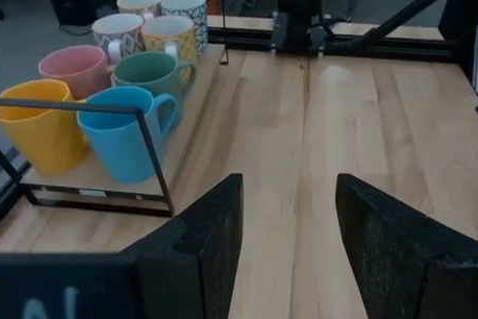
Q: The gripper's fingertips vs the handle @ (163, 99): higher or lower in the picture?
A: lower
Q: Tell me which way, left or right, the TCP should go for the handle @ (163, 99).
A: left
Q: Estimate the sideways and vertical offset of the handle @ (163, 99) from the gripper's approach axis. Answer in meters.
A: 0.141m to the left; 0.051m down
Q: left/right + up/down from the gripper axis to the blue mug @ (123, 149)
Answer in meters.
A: 0.174m to the left; 0.094m down
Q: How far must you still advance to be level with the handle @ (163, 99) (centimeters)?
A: roughly 32.5cm
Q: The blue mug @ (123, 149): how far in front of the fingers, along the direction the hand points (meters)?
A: roughly 0.263m
